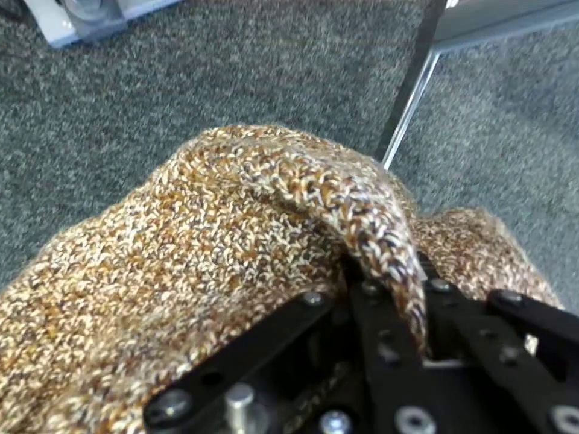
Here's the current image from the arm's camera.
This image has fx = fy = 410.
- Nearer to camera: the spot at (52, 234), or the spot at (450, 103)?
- the spot at (52, 234)
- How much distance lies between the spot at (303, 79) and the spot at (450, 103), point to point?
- 0.368 metres
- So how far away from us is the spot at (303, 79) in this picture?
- 0.858 metres
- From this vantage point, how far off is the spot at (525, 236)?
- 1.119 metres
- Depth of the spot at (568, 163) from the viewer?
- 1.109 metres
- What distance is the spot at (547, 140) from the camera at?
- 1.072 metres
